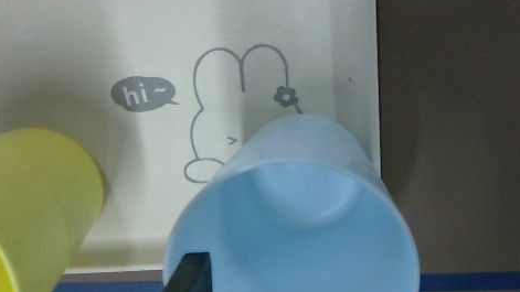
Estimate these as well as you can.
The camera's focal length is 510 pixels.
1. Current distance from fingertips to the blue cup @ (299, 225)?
The blue cup @ (299, 225) is 8.3 centimeters away.
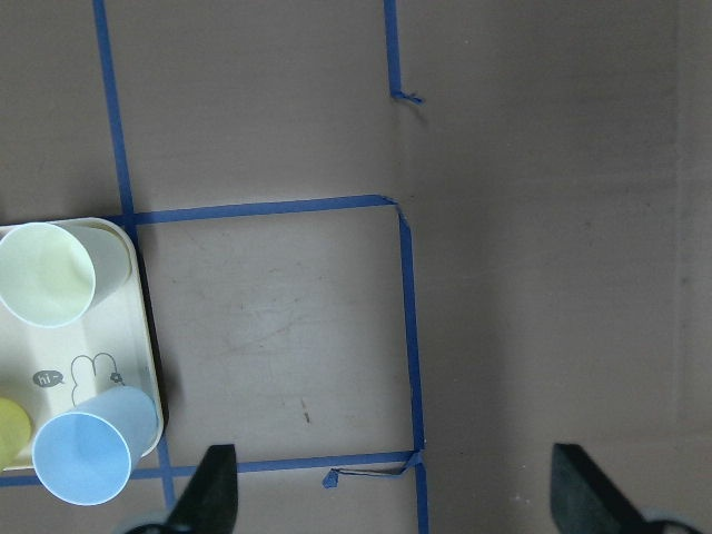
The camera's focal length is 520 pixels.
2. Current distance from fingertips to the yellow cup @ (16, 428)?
The yellow cup @ (16, 428) is 41.3 centimeters away.
